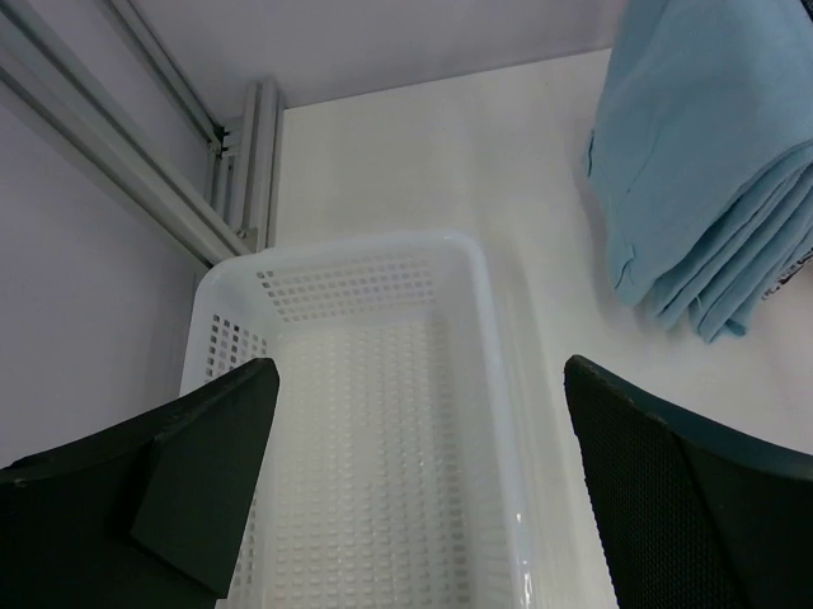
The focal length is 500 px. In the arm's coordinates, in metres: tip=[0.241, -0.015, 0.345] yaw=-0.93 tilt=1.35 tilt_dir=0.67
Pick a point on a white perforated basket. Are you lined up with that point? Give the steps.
White perforated basket: at (369, 254)
Spot straight below the gripper: (475, 493)
Error right in the picture ≈ -0.081 m
Error up in the picture ≈ 0.199 m
Picture right, in the arm's axes = (cos(yaw), sin(yaw)) = (cos(-0.93), sin(-0.93)) = (0.598, -0.802)
Picture up, in the arm's axes = (-sin(yaw), cos(yaw)) = (0.802, 0.598)
Move = error right * picture right + error up * picture up = -0.081 * (0.598, -0.802) + 0.199 * (0.802, 0.598) = (0.111, 0.184) m
Target = tip + move = (0.241, -0.015) + (0.111, 0.184) = (0.352, 0.169) m
Length of the move = sqrt(0.111^2 + 0.184^2) = 0.215 m
Lined up (within 0.02 m)? 0.215 >= 0.02, so no
